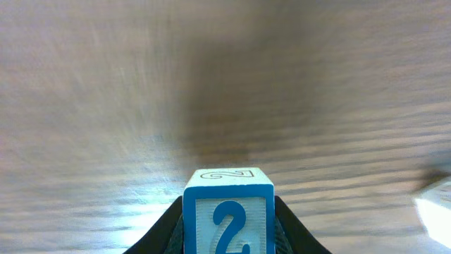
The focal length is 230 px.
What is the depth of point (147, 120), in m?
0.13
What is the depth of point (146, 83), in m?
0.13
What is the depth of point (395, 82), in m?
0.14
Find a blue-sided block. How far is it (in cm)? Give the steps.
Position in the image: (229, 215)
Endpoints: (182, 210), (274, 210)
Size in the image = 274 - 182 = 92 px
Actual size ~ 3.1 cm
Depth = focal length * actual size / size in the image = 230 * 3.1 / 92 = 7.8 cm
